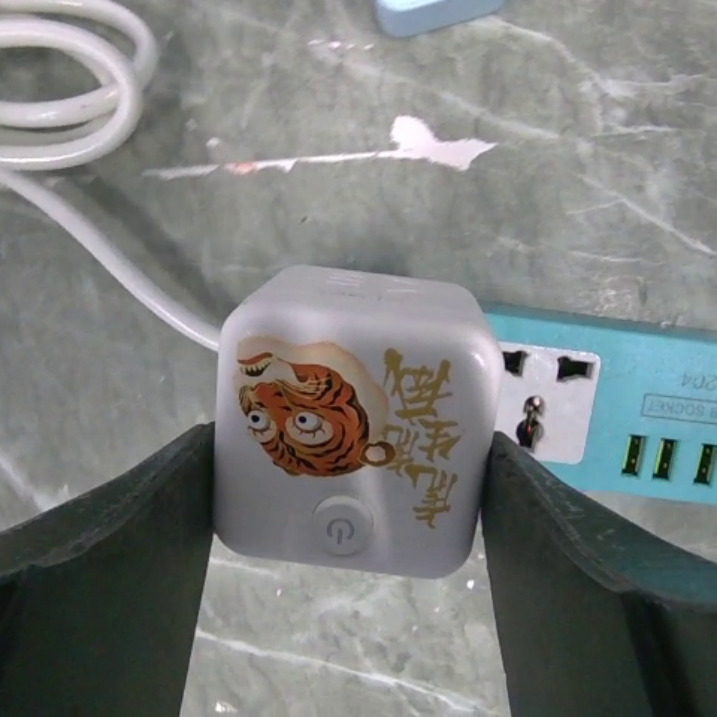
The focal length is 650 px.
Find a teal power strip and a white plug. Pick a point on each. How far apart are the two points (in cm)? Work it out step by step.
Teal power strip: pixel (663, 418), depth ≈ 18.9 cm
White plug: pixel (360, 366), depth ≈ 12.2 cm
Gap in the image plane ≈ 8.8 cm
Depth gap = 18.9 − 12.2 = 6.7 cm
Total distance = √(gap in the image plane² + depth gap²) = √(8.8² + 6.7²) = 11.1 cm
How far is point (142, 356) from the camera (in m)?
0.22
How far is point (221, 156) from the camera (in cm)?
21.2
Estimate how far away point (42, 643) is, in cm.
6.8
